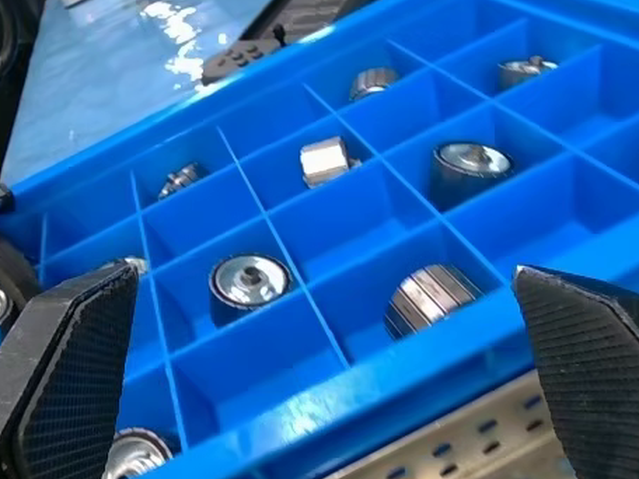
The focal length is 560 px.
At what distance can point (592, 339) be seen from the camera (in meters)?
0.084

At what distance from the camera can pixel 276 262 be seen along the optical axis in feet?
0.732

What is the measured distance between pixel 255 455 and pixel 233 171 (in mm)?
158

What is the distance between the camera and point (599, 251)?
14.5 cm

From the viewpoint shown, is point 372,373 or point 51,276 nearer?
point 372,373

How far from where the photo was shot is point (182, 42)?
22.32 inches

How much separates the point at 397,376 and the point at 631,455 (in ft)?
0.191

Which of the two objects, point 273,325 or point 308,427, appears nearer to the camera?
point 308,427

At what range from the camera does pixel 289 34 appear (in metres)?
0.410

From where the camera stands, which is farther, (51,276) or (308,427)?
(51,276)

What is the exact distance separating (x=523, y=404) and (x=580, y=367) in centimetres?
6.3

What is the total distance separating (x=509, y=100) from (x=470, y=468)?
153mm

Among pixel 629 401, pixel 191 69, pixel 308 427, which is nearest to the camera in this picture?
pixel 629 401

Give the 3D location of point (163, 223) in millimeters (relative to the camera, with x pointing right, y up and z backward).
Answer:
(-74, 8, -259)

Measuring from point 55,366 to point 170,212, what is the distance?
7.78 inches

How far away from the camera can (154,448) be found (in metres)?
0.178

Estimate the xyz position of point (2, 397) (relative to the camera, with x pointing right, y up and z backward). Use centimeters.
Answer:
(-3.6, -1.8, -5.9)

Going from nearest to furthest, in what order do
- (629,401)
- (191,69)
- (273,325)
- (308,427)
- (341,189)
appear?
(629,401), (308,427), (273,325), (341,189), (191,69)

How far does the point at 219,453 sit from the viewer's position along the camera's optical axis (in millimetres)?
127

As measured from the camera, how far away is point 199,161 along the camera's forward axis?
0.991 feet

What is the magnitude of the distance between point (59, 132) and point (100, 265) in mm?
296

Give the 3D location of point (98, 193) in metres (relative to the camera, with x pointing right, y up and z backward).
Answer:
(-0.120, 0.025, -0.293)

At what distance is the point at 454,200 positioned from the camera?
0.751ft
